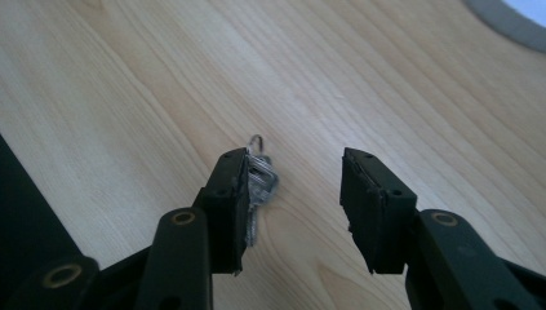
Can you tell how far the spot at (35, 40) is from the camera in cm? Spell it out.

eighteen centimetres

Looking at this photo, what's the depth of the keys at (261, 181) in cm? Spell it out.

sixteen centimetres

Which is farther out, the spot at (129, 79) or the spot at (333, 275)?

the spot at (129, 79)

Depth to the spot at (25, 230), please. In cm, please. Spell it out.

seventeen centimetres

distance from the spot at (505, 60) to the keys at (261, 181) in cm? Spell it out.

sixteen centimetres

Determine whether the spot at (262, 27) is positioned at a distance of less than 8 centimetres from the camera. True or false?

false

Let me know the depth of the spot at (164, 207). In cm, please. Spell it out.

sixteen centimetres

